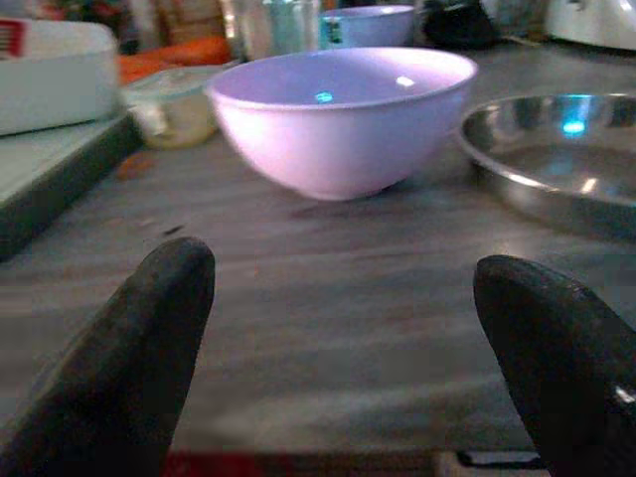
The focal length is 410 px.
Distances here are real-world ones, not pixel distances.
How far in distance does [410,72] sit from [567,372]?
0.22 metres

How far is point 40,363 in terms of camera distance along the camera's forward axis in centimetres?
14.0

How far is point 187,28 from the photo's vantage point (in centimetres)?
59.5

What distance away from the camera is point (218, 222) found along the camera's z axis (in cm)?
21.0

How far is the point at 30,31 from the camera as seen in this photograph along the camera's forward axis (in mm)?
322

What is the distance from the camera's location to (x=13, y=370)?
13.9 centimetres

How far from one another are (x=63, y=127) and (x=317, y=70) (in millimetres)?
199

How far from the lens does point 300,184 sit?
0.21 meters

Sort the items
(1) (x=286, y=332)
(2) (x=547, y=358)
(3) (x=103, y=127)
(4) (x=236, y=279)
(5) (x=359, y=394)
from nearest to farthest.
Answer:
1. (2) (x=547, y=358)
2. (5) (x=359, y=394)
3. (1) (x=286, y=332)
4. (4) (x=236, y=279)
5. (3) (x=103, y=127)

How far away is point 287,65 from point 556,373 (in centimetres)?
23.7

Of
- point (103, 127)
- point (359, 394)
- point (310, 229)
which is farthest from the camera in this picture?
point (103, 127)

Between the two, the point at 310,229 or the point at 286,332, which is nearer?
the point at 286,332

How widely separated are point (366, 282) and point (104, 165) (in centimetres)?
20.8

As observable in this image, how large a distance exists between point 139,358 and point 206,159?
239mm

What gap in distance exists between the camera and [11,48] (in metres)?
0.31

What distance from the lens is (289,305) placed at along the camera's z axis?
0.505ft

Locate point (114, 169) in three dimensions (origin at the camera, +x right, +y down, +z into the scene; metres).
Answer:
(-0.144, -0.048, 0.281)

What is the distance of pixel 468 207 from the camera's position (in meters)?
0.20

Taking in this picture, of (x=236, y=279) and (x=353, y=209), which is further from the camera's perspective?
(x=353, y=209)

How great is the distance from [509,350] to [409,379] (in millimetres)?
45

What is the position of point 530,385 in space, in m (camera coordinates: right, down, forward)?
(0.041, 0.029, 0.077)

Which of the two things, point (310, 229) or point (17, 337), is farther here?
point (310, 229)

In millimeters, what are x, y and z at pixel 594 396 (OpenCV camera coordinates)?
(42, 24, 60)
